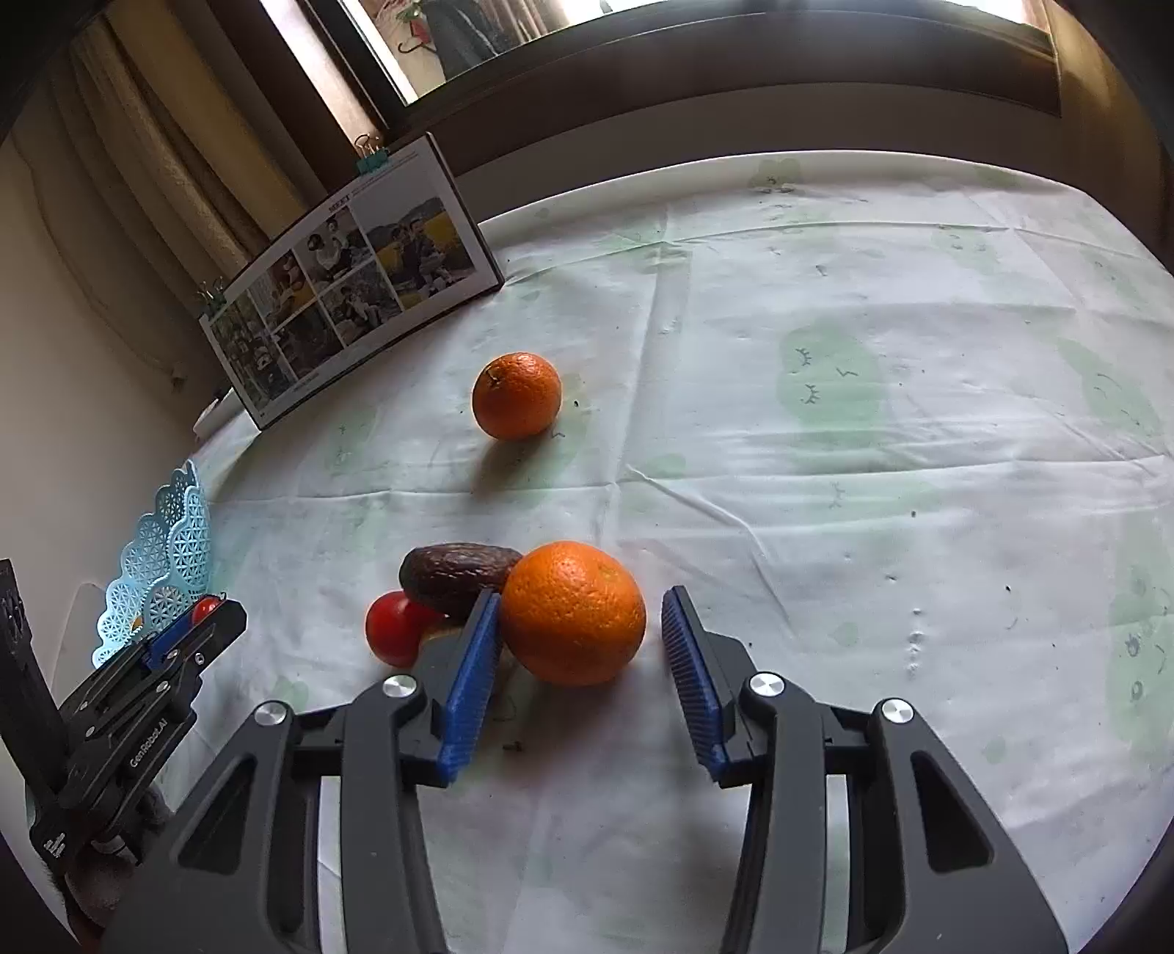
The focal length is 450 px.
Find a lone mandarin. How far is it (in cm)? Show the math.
Location: (517, 395)
Opposite edges: (473, 411), (560, 381)
Size in the image = sqrt((560 - 473)**2 + (411 - 381)**2) = 92 px
Actual size ~ 3.9 cm
Depth = focal length * actual size / size in the image = 450 * 3.9 / 92 = 19.1 cm
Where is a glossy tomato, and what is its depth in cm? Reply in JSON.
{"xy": [395, 627], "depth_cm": 13.4}
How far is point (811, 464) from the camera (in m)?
0.135
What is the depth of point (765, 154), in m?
0.261
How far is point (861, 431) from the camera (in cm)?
13.3
